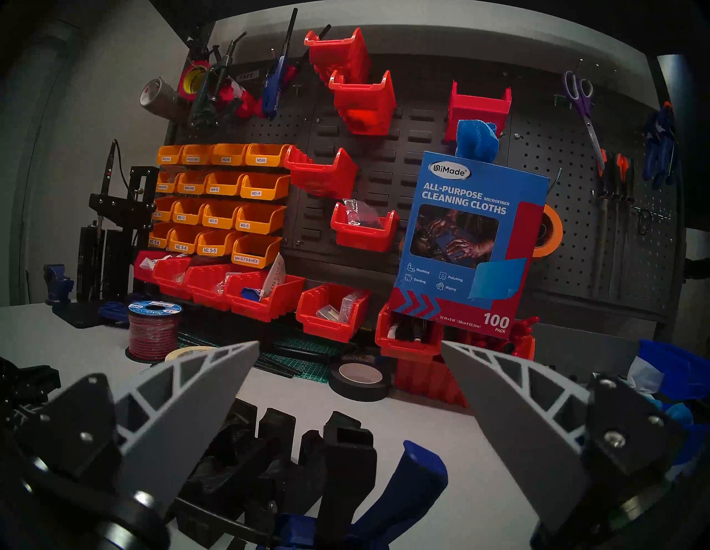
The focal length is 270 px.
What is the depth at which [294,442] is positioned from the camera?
0.312 meters

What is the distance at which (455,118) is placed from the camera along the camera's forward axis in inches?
17.86

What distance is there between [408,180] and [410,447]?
1.812 ft

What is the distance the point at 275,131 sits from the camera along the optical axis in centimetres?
66.4

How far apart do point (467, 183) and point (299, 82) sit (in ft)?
1.789

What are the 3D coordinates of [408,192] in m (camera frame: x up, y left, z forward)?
(0.178, -0.130, 0.587)

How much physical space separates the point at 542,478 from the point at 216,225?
0.694 m

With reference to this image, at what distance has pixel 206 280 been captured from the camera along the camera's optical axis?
21.97 inches

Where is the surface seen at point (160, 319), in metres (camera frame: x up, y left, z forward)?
(-0.079, 0.320, 0.423)

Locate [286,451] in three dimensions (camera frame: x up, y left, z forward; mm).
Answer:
(-176, 62, 248)

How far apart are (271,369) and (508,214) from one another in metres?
0.458

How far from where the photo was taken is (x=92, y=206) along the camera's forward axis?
50.1cm

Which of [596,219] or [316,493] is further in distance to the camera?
[596,219]

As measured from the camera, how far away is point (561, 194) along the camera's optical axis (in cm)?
50.9

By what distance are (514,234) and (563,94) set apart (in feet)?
1.478

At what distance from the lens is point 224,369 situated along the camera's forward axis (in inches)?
3.36

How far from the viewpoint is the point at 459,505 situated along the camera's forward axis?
0.237 meters

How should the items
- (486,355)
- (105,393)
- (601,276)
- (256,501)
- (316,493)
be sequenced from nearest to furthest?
(105,393) < (486,355) < (256,501) < (316,493) < (601,276)

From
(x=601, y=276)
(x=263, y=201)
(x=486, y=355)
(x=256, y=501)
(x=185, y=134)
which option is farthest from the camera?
(x=185, y=134)

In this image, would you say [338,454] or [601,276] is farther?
[601,276]

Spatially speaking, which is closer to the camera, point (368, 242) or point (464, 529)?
point (464, 529)

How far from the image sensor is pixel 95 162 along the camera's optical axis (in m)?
1.012

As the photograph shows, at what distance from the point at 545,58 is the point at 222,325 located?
1113mm
